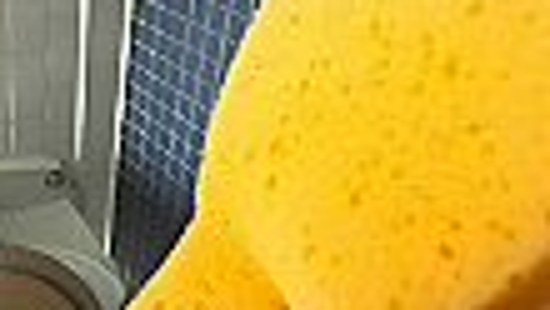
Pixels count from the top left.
Estimate how far from the lens the point at (77, 227) is.
(A) 83 inches (B) 164 inches (C) 42 inches (D) 324 inches
(C) 42 inches
Along the viewing direction, how far away is the point at (72, 67)?
(A) 25 inches (B) 40 inches
(B) 40 inches
Give me the direct distance from the point at (182, 177) to the point at (77, 227).
(A) 6 inches (B) 12 inches
(B) 12 inches
Tell me the distance from the camera to the point at (117, 47).
(A) 11 inches (B) 42 inches (C) 22 inches
(B) 42 inches
